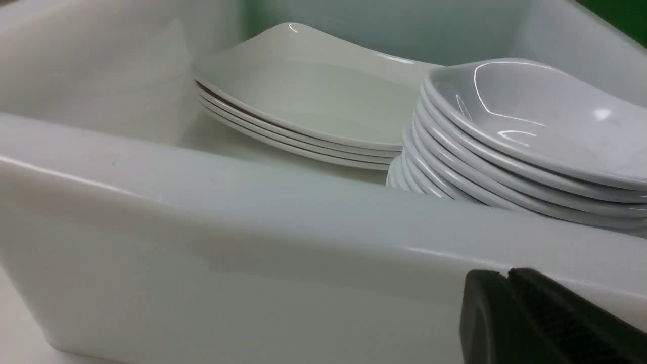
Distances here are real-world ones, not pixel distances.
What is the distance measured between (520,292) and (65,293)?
0.17 m

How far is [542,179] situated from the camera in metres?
0.18

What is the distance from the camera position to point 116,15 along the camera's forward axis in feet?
0.95

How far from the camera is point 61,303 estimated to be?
0.19 meters

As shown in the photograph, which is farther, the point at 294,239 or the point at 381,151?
the point at 381,151

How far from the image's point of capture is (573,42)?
442mm

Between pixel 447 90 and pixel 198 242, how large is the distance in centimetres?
15.3

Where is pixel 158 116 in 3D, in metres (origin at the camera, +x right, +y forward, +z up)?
(-0.133, 0.363, 0.056)

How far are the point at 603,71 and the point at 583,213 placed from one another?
0.27 metres

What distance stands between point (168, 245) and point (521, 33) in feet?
1.78

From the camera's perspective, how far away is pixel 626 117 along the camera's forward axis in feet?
0.81

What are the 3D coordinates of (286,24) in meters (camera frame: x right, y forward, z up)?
(-0.046, 0.547, 0.196)

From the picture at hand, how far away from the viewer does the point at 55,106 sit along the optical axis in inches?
9.63

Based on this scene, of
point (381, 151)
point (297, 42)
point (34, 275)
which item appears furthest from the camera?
point (297, 42)

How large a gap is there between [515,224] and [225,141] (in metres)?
0.33

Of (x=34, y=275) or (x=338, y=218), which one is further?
(x=34, y=275)

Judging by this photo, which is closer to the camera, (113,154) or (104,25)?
(113,154)

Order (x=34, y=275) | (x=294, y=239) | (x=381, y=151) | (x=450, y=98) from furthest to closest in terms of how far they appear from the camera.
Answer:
1. (x=381, y=151)
2. (x=450, y=98)
3. (x=34, y=275)
4. (x=294, y=239)

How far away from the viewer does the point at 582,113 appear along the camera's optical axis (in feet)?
0.86

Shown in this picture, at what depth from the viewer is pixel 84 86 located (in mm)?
266

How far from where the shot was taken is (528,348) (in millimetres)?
85

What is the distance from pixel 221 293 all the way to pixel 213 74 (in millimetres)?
305

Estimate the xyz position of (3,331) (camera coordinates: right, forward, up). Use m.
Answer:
(-0.164, 0.232, -0.074)
